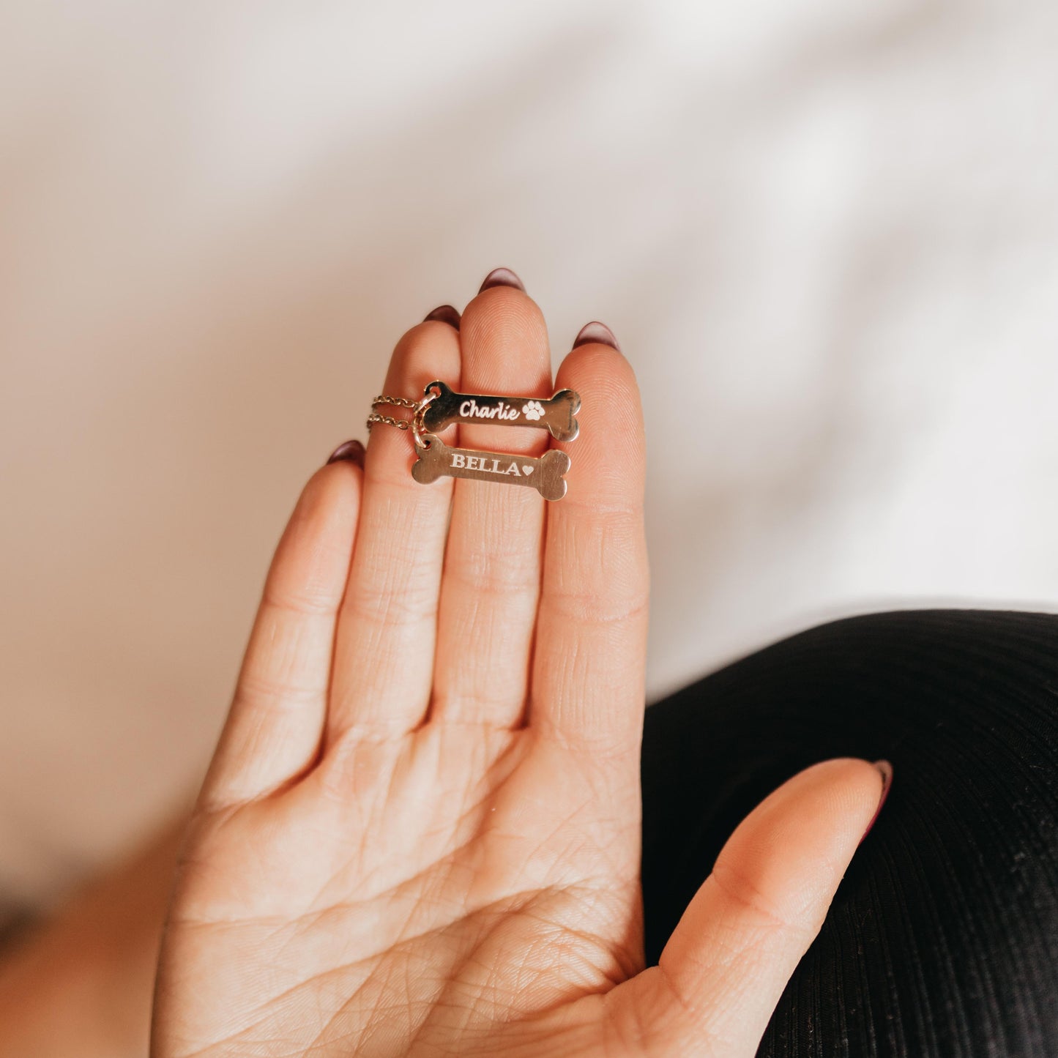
Query: Under 350 millimeters from the camera, the bone-shaped pendant at pixel (503, 411)? Return a boolean.
Result: true
Query: Can you tell me which is farther away, the spot at pixel (359, 127) or the spot at pixel (303, 579)?
Result: the spot at pixel (359, 127)
Query: If you stretched a string from the bone-shaped pendant at pixel (503, 411) straight to the spot at pixel (458, 597), how long would it be (mm)?
Result: approx. 37 millimeters
